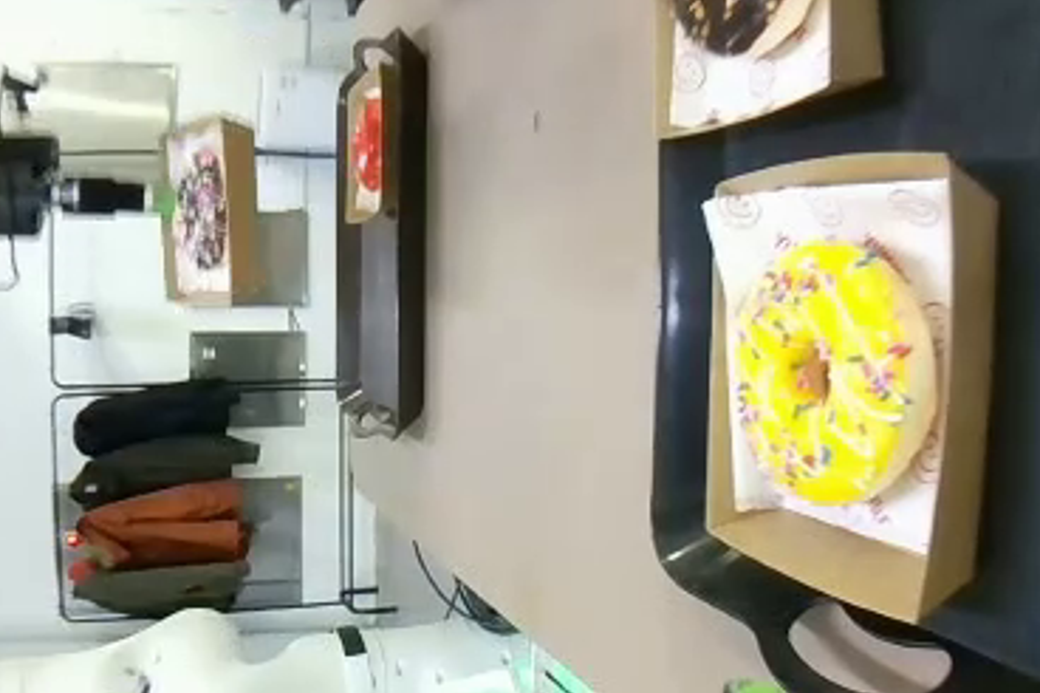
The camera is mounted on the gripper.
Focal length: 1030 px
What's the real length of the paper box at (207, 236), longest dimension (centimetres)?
Roughly 14.1 centimeters at its longest.

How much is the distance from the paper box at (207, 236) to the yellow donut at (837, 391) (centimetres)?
approx 54.1 centimeters

